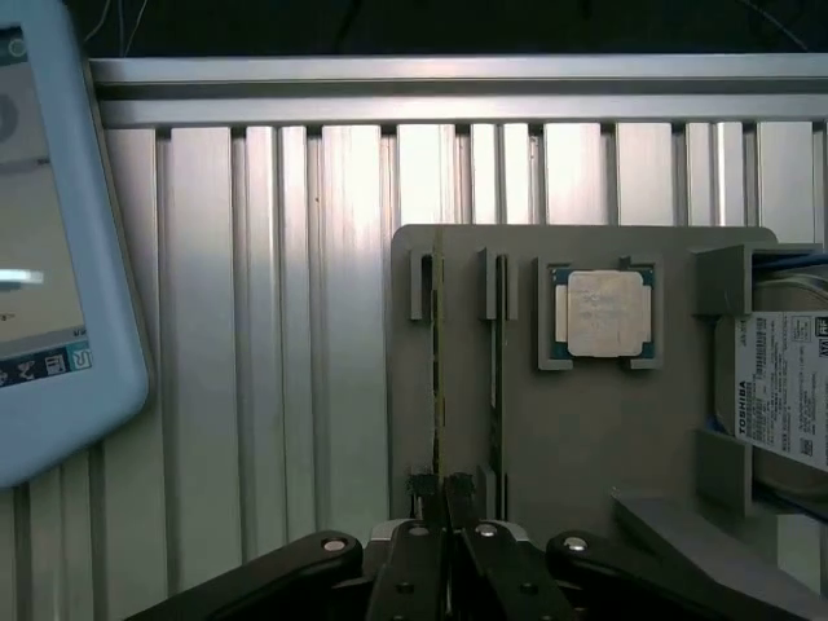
<question>Measure the width of the square silver processor at pixel (602, 307) from the image.
a. 9.1 centimetres
b. 4.8 centimetres</question>
<answer>b.</answer>
